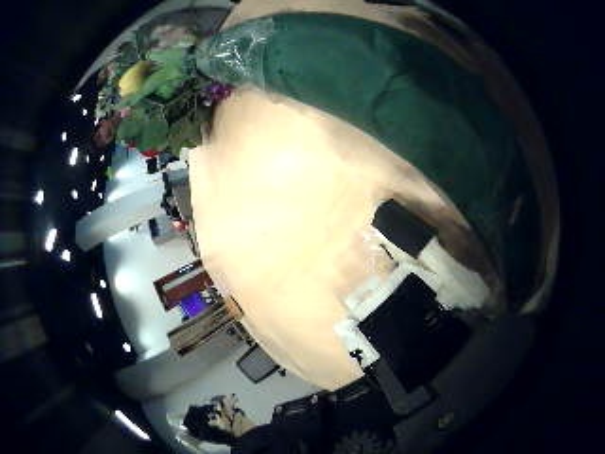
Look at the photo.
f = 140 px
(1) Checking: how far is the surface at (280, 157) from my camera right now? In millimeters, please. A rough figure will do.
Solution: Close to 105 millimeters.
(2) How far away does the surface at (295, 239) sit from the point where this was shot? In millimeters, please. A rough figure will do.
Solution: It's roughly 125 millimeters from the lens.
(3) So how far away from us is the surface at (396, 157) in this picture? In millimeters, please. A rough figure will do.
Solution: It's 58 millimeters away.
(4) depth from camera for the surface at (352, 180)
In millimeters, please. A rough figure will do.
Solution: 77 millimeters from the camera.
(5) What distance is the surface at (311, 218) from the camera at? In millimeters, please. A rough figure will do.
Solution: 106 millimeters or so.
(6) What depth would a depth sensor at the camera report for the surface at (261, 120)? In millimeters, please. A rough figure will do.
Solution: It's about 103 millimeters away.
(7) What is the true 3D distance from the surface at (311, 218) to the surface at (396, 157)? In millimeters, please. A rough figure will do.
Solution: Best guess: 68 millimeters.
